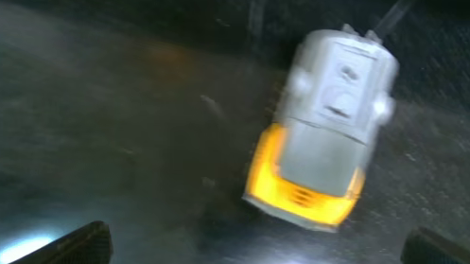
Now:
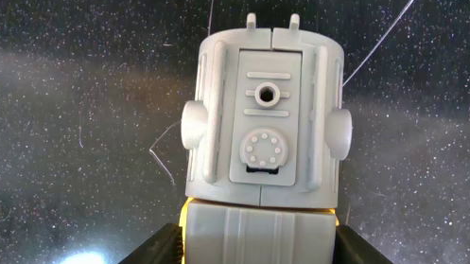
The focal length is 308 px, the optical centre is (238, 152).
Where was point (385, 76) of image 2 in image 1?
hidden
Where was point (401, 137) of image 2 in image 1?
hidden
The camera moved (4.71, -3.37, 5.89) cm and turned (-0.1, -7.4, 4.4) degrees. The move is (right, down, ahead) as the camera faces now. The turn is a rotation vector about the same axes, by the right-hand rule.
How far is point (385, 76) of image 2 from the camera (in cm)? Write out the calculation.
In image 1: hidden, so can't triangulate
Depth by eye: about 15.0 cm
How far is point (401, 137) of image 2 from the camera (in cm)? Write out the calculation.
In image 1: hidden, so can't triangulate
Depth by eye: about 14.5 cm
